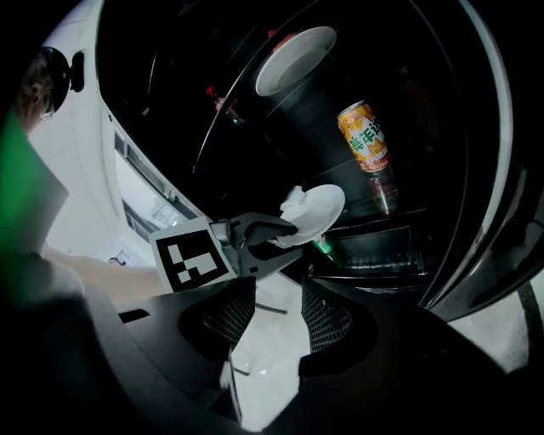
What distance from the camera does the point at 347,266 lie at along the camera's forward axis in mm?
480

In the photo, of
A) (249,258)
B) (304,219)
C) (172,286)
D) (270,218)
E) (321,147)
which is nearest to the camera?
(172,286)

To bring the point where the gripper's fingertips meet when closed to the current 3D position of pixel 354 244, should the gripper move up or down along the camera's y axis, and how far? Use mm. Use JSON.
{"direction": "down", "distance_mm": 41}

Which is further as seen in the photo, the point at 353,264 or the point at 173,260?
the point at 353,264

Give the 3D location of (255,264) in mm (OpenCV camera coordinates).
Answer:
(-31, 63, 164)

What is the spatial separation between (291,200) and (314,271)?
0.842 feet

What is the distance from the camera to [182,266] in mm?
90

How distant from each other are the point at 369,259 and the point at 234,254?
496 mm

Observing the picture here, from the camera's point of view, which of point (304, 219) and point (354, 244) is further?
point (354, 244)

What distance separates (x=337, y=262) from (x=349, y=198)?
0.24 metres

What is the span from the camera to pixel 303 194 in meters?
0.31

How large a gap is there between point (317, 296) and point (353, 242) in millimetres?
402

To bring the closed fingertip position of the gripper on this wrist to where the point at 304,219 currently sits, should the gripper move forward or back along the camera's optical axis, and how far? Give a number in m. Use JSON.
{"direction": "forward", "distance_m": 0.154}

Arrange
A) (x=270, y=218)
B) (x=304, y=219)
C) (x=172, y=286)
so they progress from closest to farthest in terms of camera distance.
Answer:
(x=172, y=286)
(x=270, y=218)
(x=304, y=219)

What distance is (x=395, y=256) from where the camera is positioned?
0.36 m

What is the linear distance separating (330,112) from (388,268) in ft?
1.83

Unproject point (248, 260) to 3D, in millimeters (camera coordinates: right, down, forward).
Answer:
(-39, 57, 162)

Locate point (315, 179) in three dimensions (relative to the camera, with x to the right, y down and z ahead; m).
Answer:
(0.119, -0.120, 0.394)

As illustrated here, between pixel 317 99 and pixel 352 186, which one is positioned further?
pixel 352 186

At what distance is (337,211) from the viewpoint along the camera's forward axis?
0.673ft

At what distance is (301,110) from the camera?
28.0 centimetres

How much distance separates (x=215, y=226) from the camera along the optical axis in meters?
0.14

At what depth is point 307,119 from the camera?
0.957 feet

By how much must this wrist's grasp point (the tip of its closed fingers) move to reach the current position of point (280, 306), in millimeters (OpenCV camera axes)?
(20, 437, 518)

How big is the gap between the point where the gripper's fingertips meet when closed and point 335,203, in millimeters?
176

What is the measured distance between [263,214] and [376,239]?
1.239 ft

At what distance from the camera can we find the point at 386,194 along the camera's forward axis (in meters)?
0.21
